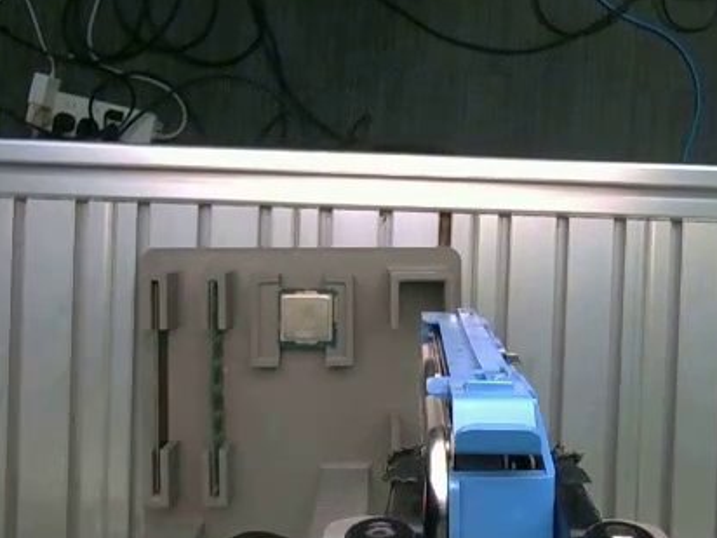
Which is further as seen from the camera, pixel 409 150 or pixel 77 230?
pixel 409 150

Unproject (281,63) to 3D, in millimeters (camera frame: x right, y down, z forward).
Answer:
(-142, -381, 1275)

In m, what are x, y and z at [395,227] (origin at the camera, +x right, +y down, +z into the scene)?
(0.026, -0.028, 0.458)

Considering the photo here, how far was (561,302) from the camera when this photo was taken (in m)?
0.459

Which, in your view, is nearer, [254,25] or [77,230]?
[77,230]

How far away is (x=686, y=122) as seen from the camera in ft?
4.080

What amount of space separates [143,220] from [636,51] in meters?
1.087

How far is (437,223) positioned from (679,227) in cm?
16.7

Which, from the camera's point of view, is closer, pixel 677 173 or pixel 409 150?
pixel 677 173

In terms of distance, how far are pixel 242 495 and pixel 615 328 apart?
271mm

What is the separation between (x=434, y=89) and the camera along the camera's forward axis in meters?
1.262

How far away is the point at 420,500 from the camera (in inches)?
5.23

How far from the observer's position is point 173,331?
46.1cm

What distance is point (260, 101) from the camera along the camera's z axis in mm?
1282

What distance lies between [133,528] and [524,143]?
994mm

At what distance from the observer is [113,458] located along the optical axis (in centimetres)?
47.6

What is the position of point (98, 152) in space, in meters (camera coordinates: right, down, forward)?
(-0.169, -0.077, 0.462)

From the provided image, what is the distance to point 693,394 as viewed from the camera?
0.457m

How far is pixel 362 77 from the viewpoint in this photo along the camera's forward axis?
1.268 m

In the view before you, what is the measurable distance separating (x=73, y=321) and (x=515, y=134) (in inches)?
38.05

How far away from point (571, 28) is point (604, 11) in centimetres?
7.3

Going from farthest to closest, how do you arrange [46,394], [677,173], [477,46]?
1. [477,46]
2. [46,394]
3. [677,173]

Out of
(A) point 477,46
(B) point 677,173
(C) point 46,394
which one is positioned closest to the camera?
(B) point 677,173
